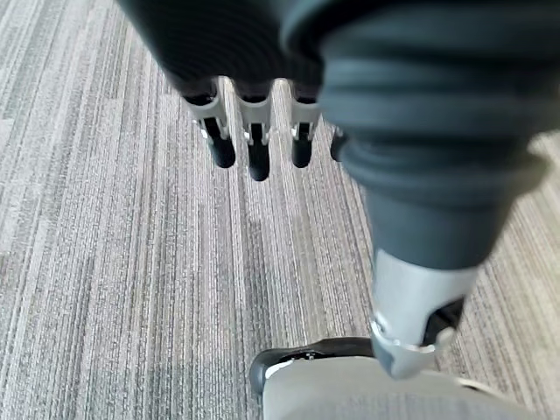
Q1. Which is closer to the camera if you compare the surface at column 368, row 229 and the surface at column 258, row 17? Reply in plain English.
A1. the surface at column 258, row 17

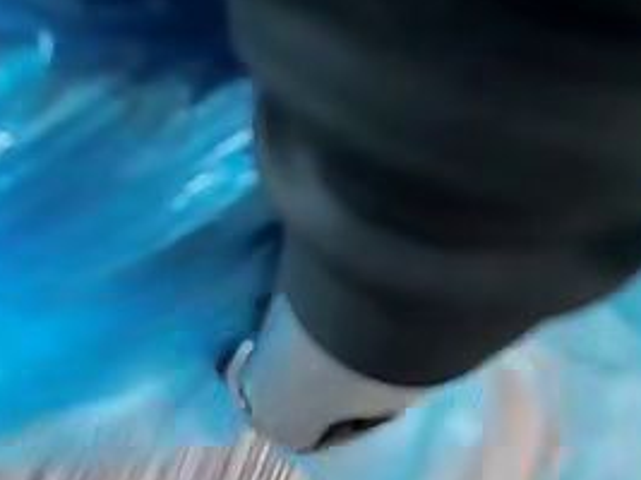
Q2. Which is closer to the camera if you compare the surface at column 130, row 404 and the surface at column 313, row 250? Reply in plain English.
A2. the surface at column 313, row 250

